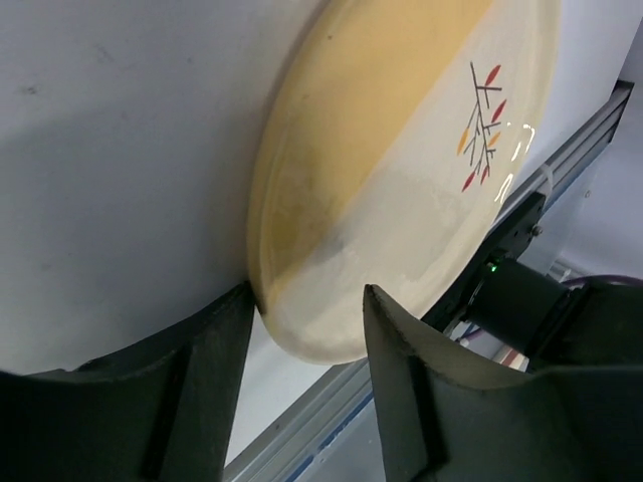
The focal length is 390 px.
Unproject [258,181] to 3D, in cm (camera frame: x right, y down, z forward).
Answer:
(-2.0, -2.0, 12.5)

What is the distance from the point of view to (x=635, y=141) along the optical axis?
17.46 inches

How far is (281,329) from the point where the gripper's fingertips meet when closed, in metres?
0.028

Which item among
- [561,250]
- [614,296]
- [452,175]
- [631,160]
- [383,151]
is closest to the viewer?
[383,151]

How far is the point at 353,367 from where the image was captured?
258 mm

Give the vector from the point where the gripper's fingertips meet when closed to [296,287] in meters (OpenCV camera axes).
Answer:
(-0.004, 0.000, 0.011)

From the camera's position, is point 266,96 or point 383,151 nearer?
point 266,96

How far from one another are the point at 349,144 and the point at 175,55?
67mm

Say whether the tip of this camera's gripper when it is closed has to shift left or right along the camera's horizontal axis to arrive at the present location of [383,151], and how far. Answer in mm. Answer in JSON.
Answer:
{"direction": "right", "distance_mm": 31}

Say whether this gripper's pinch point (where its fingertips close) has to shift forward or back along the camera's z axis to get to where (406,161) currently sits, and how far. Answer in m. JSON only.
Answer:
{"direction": "forward", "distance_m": 0.024}

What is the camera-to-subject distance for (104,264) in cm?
10.7

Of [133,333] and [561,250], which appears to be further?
[561,250]

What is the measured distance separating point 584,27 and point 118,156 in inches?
11.86

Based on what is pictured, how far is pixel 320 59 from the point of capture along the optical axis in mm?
116

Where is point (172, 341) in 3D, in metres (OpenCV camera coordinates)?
(-0.033, 0.022, 0.088)

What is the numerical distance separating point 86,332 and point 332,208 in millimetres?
91

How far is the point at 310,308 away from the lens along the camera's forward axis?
0.175 m

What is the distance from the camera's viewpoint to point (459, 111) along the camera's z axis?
0.605 feet

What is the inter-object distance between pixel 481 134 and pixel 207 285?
16.3 centimetres

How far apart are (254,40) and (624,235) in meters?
0.589

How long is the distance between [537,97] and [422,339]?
0.213 metres

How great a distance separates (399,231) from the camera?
0.645ft

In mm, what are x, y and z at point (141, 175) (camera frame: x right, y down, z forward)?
(-46, -18, 102)

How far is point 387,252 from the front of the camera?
198 millimetres

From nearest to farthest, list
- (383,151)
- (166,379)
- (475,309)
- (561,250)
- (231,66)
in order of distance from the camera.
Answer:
(166,379) → (231,66) → (383,151) → (475,309) → (561,250)

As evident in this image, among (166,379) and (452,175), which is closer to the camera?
(166,379)

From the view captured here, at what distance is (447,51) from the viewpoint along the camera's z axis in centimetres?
15.5
